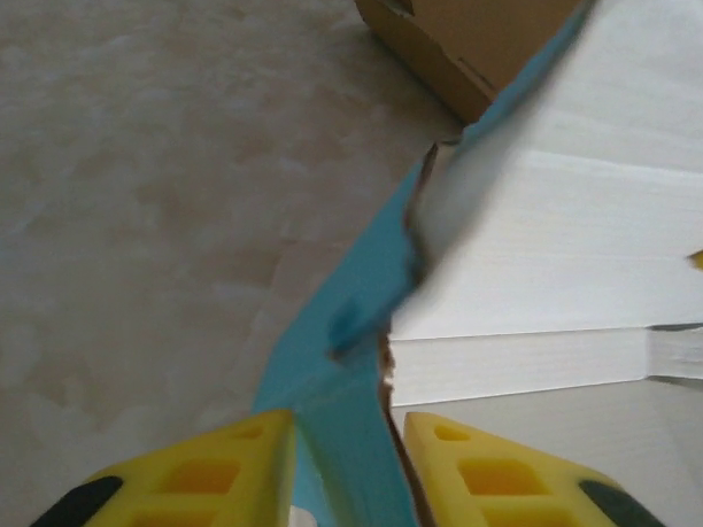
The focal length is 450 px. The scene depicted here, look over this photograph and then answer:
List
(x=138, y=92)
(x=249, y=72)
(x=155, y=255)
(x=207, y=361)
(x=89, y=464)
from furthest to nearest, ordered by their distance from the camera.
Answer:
(x=249, y=72)
(x=138, y=92)
(x=155, y=255)
(x=207, y=361)
(x=89, y=464)

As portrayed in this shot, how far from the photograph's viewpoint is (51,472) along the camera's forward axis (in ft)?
0.524

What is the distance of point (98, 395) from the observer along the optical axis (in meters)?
0.176

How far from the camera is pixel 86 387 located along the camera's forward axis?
17.7cm

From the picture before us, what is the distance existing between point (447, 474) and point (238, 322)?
153 millimetres

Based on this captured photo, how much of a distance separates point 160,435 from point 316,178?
153 mm

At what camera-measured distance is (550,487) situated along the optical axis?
63mm

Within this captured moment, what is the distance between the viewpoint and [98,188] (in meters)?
0.224

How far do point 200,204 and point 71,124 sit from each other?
0.087 m

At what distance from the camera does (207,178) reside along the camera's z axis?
242 millimetres

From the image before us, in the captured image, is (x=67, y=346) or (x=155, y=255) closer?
(x=67, y=346)

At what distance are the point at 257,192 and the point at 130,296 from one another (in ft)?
0.277

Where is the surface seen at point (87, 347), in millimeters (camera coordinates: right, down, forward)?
(-110, 35, 185)

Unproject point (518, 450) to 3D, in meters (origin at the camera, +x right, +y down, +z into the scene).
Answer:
(0.027, 0.030, 0.073)

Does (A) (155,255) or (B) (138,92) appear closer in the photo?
(A) (155,255)

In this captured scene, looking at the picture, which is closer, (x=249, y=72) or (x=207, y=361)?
(x=207, y=361)

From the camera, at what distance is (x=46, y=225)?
20.8 centimetres

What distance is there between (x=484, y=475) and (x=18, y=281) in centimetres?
20.7

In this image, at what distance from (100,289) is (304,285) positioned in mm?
92

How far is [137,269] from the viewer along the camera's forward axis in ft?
0.679

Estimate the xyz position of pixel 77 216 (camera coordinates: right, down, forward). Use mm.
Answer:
(-132, -23, 214)

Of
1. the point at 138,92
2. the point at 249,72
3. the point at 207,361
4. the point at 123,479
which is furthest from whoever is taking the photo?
the point at 249,72

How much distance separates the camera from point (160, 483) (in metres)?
0.064
